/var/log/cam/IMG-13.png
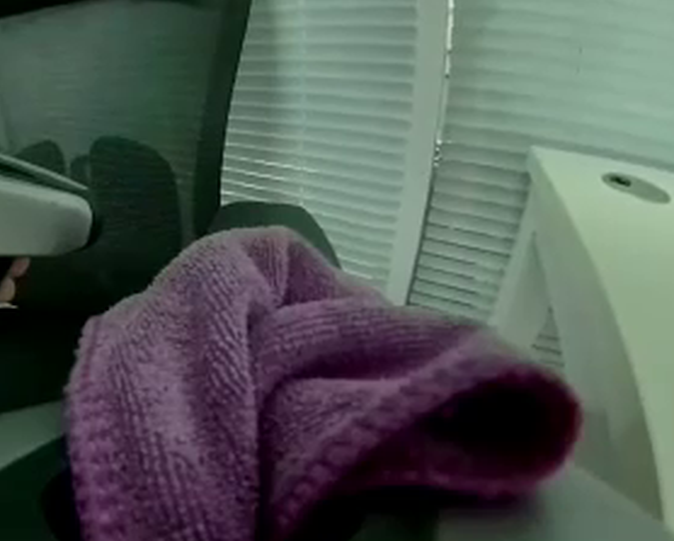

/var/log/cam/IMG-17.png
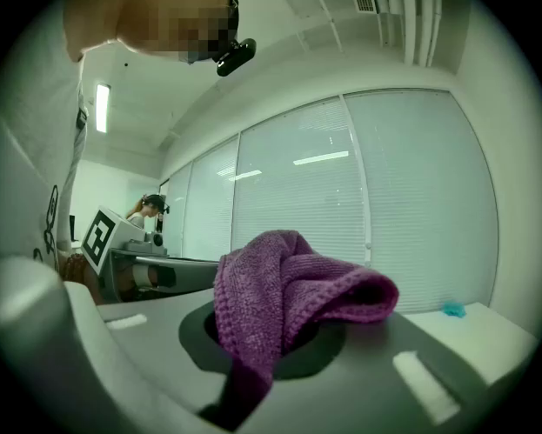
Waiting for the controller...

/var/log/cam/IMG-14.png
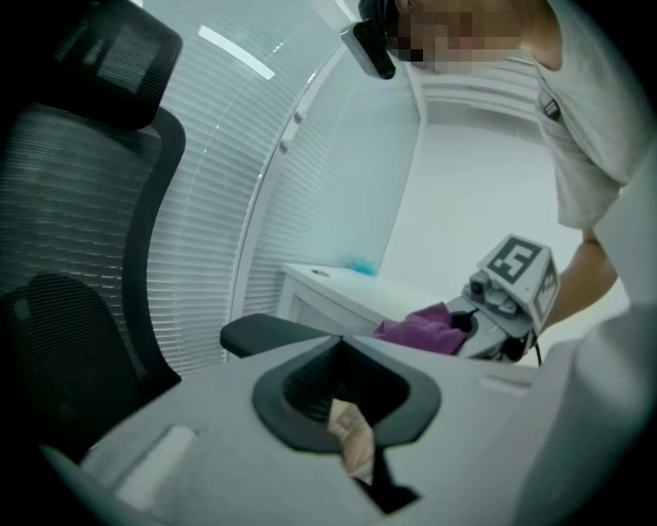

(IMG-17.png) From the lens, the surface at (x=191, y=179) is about 1844 mm away.
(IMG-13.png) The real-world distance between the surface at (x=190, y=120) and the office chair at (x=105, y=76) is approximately 140 mm.
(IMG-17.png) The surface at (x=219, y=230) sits 1356 mm from the camera.
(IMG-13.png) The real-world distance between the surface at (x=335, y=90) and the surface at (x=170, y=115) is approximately 227 mm.
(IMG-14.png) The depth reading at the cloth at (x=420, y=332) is 139 mm.
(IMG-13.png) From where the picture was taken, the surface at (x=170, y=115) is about 411 mm away.
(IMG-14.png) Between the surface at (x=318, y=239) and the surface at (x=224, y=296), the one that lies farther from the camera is the surface at (x=318, y=239).
